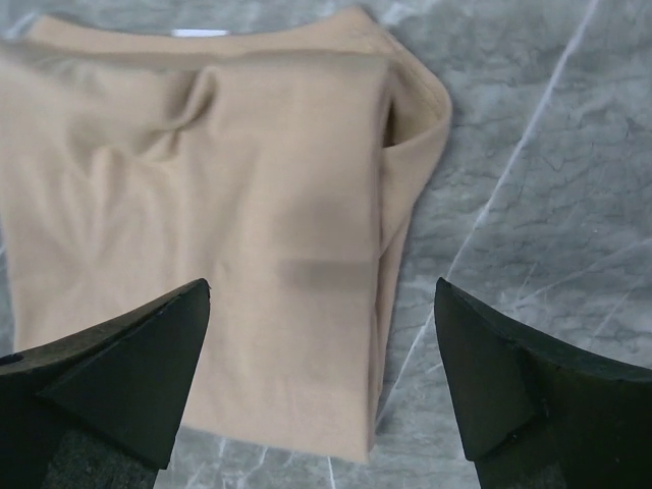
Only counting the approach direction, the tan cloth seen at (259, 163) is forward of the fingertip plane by seven centimetres.
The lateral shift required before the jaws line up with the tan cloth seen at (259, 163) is three centimetres to the left.
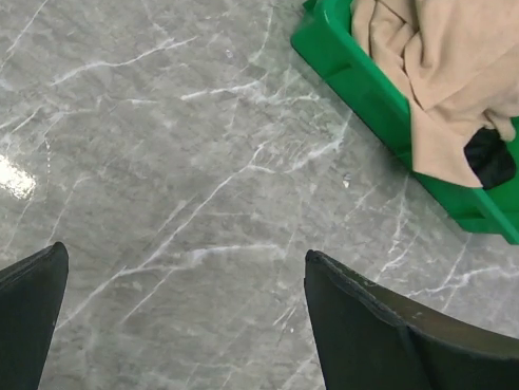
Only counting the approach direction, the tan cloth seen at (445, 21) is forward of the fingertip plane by thirty-two centimetres.
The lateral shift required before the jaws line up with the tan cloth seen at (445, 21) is twenty-four centimetres to the right.
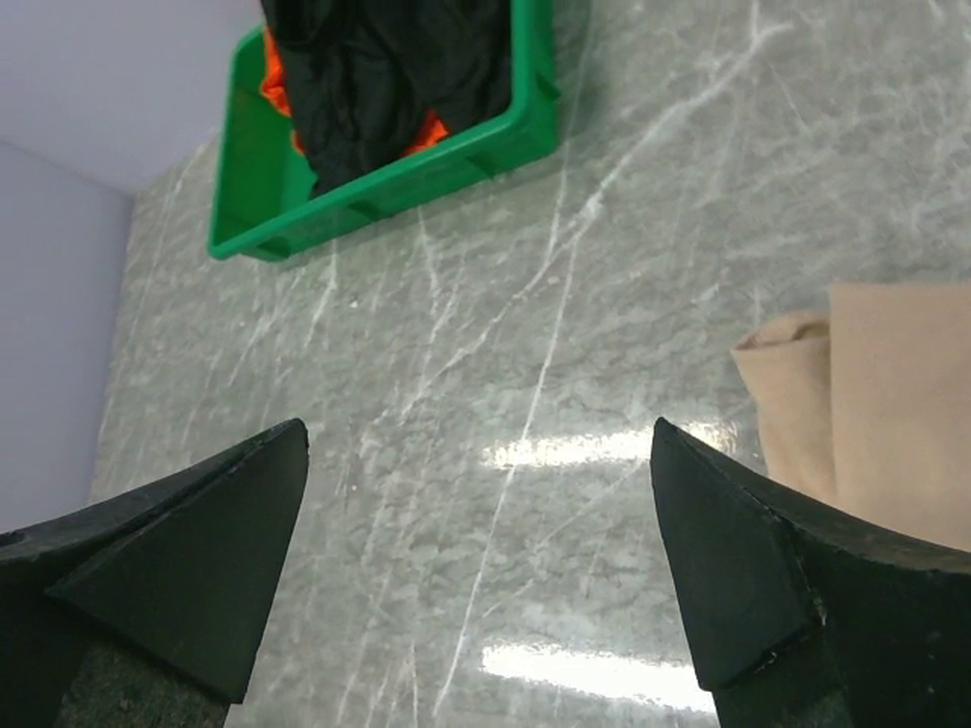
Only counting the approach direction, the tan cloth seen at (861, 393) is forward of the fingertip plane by six centimetres.
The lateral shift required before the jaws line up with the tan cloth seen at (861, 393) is fifteen centimetres to the right.
